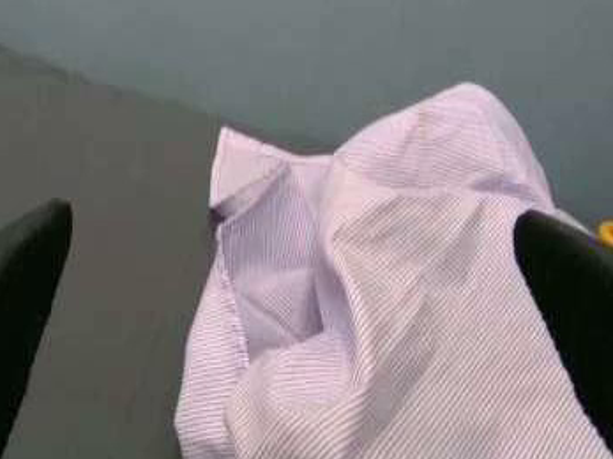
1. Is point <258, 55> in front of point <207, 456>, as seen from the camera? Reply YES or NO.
NO
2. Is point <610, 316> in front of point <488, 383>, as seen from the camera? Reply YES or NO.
YES
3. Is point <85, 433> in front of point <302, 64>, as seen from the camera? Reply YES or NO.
YES
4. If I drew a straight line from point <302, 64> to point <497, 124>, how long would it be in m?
My estimate is 0.295 meters.
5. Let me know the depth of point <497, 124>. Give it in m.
The camera is 0.429 meters from point <497, 124>.
